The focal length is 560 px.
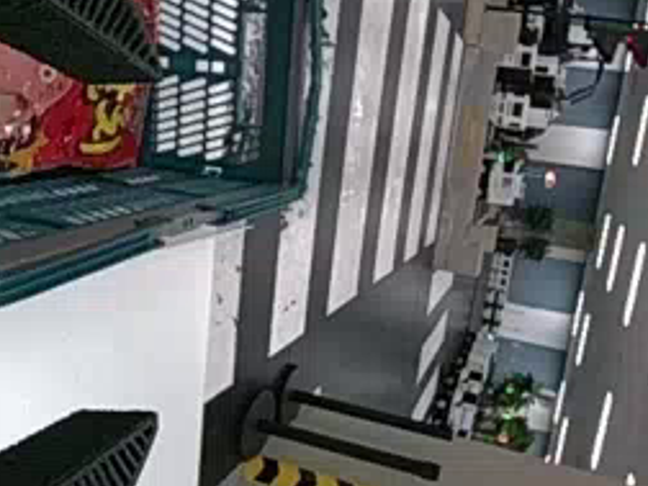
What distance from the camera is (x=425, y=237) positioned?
5817 millimetres

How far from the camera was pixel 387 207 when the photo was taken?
13.791 feet

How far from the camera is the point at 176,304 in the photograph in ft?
1.984

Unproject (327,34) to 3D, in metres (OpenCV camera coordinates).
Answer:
(0.022, -0.921, 2.471)

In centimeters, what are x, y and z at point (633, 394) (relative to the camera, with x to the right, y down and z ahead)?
(385.9, 189.3, 660.0)

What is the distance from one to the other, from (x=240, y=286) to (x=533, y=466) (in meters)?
1.807

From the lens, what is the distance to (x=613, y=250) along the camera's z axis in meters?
10.159

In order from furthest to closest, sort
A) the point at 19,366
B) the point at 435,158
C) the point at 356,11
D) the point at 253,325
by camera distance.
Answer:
the point at 435,158, the point at 356,11, the point at 253,325, the point at 19,366

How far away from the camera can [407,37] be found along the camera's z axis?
12.761 feet

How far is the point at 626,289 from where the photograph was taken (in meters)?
8.419

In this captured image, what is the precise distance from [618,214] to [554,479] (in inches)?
362.03

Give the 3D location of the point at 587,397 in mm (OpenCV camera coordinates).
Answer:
(4767, 2793, 9662)

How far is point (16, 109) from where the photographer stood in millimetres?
326

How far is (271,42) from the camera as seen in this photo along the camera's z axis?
44.1cm

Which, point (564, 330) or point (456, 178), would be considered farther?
point (564, 330)

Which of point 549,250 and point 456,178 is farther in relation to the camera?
point 549,250

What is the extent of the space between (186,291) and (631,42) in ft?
20.652

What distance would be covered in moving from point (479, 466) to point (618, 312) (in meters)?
7.130

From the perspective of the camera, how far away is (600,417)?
835.4 centimetres

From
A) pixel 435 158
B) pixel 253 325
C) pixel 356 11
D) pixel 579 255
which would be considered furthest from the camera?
pixel 579 255

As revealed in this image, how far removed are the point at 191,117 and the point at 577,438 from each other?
36.914 ft

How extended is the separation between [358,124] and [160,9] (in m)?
2.866
